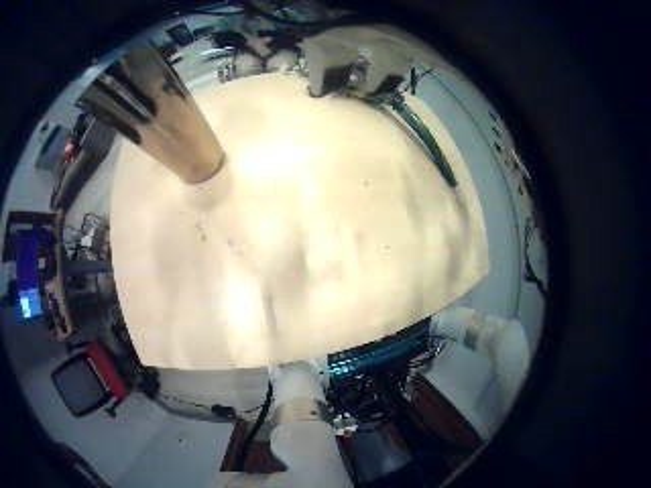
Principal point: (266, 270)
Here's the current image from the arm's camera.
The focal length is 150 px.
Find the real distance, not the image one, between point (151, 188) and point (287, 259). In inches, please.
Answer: 13.8in
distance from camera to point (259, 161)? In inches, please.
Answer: 9.8in
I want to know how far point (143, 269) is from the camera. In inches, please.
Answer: 11.1in
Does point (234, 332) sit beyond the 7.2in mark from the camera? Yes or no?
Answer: yes
